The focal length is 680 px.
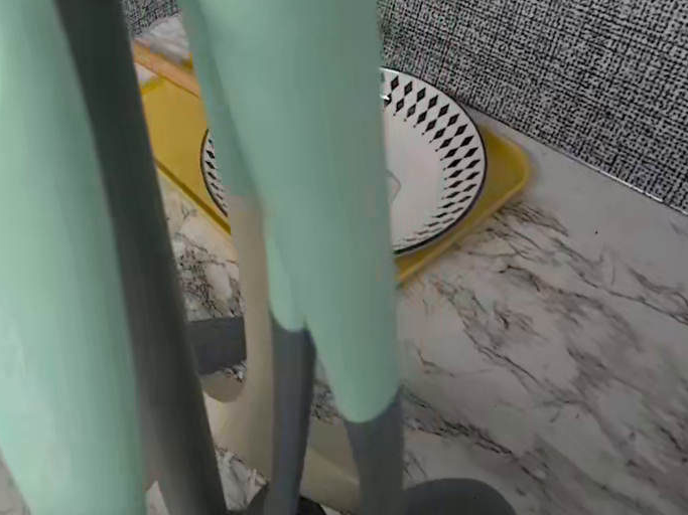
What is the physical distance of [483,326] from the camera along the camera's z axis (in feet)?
1.723

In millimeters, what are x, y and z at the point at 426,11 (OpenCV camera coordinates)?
(68, -211, 667)

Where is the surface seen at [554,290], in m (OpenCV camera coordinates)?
(0.130, 0.018, 0.548)

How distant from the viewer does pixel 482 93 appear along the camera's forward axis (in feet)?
2.201

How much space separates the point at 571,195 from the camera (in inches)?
23.67

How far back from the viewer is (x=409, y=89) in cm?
61.4

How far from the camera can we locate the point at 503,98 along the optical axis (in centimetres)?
66.1

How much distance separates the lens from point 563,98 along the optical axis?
0.627m

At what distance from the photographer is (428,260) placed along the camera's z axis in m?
0.550

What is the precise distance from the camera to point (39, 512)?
83mm

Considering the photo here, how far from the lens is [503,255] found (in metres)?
0.564

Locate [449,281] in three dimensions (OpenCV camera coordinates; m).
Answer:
(0.066, 0.014, 0.547)
